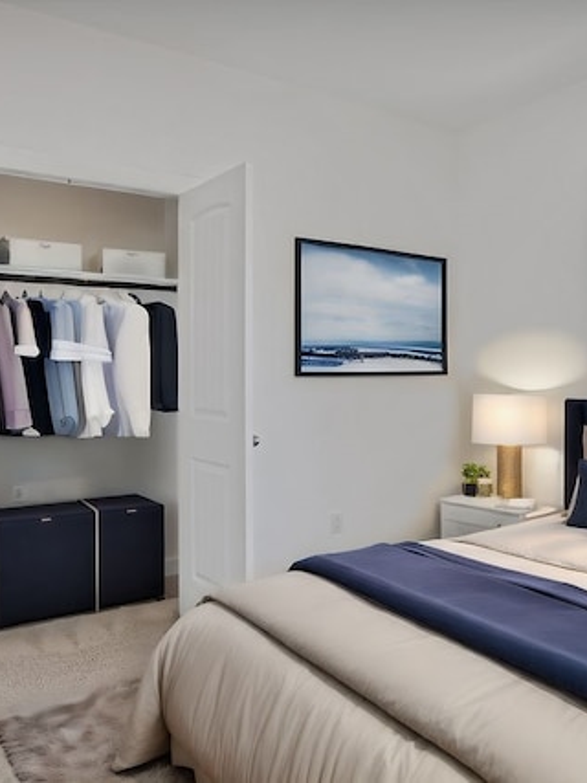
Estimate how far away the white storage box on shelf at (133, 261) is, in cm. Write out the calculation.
Edge pixels: (100, 260), (166, 265)
Real span ≈ 36.6 cm
Span in the image = √((166 − 100)² + (265 − 260)²) = 66 px
Focal length ≈ 720 px
Depth = focal length × real span / span in the image = 720 × 36.6 / 66 = 399.3 cm
